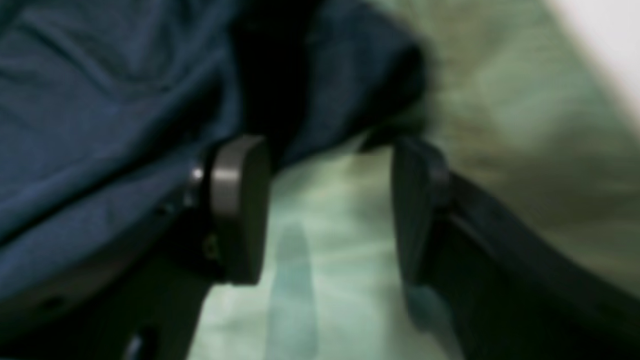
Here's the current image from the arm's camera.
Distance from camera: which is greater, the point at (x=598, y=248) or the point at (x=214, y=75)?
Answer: the point at (x=214, y=75)
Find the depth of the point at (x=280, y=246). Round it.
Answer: 15 centimetres
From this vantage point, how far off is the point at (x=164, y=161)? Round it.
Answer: 16 centimetres
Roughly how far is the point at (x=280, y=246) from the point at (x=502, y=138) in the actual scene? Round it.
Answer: 9 centimetres
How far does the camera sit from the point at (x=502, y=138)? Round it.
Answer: 12 centimetres
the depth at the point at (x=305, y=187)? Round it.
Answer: 14 centimetres
